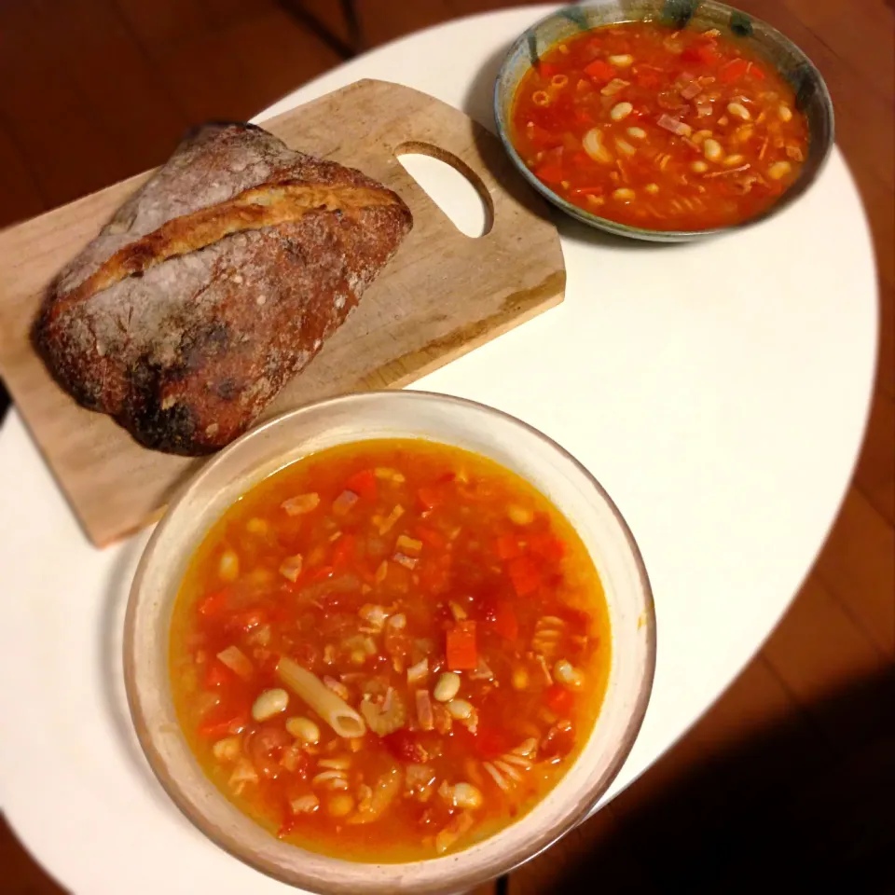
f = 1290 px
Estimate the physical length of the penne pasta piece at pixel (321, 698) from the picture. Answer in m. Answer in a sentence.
The object referred to as the penne pasta piece at pixel (321, 698) is roughly 0.039 metres long.
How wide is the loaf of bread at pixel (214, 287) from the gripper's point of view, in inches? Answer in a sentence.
The real width of the loaf of bread at pixel (214, 287) is roughly 3.9 inches.
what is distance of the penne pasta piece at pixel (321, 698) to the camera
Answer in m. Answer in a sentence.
From the viewpoint of this photo, the penne pasta piece at pixel (321, 698) is 0.454 metres away.
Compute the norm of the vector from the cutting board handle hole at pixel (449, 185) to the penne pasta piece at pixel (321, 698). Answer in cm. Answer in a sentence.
The direct distance between the cutting board handle hole at pixel (449, 185) and the penne pasta piece at pixel (321, 698) works out to 26.9 centimetres.
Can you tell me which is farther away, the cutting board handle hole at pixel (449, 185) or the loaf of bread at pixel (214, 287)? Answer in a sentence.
Comparing how far the cutting board handle hole at pixel (449, 185) and the loaf of bread at pixel (214, 287) are from the camera, the farther is the cutting board handle hole.
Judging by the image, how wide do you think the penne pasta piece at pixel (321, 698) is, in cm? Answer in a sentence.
The penne pasta piece at pixel (321, 698) is roughly 0.9 centimetres across.
